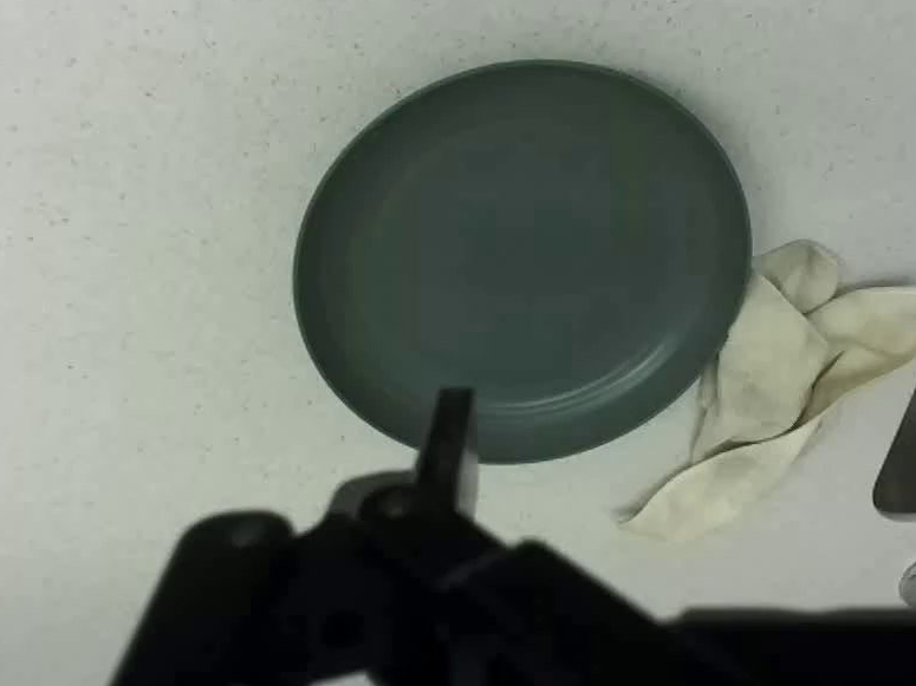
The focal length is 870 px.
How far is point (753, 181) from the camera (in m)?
0.500
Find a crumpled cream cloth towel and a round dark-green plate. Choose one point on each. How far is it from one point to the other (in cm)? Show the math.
Crumpled cream cloth towel: pixel (770, 376), depth ≈ 51.5 cm
Round dark-green plate: pixel (523, 261), depth ≈ 49.8 cm
Difference in the image plane ≈ 16.1 cm
Depth difference = 51.5 - 49.8 = 1.7 cm
Total distance = sqrt(difference in the image plane^2 + depth difference^2) = sqrt(16.1^2 + 1.7^2) = 16.2 cm
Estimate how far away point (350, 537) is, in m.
0.114
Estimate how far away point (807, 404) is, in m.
0.558
